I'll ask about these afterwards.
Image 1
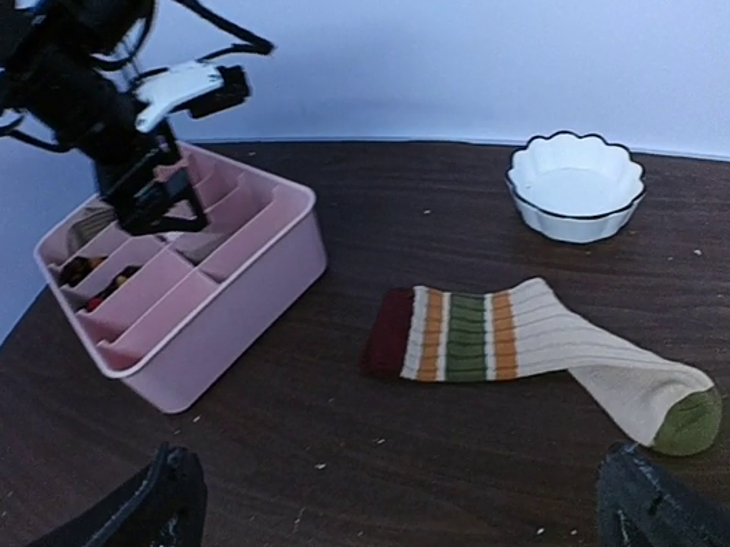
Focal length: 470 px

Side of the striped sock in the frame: right.
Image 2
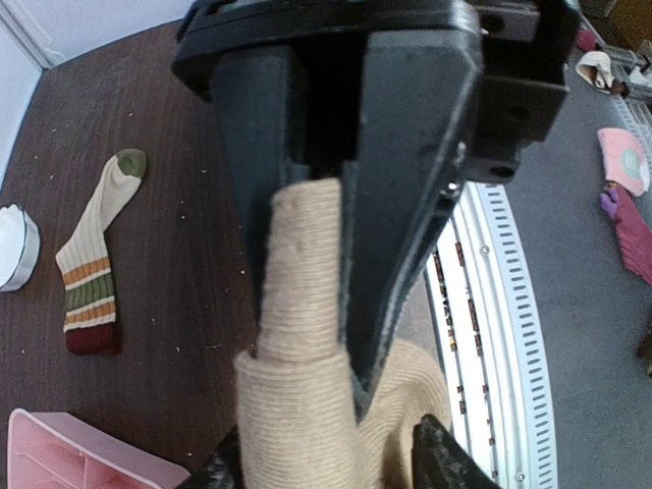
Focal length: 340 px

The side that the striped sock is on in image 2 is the left.
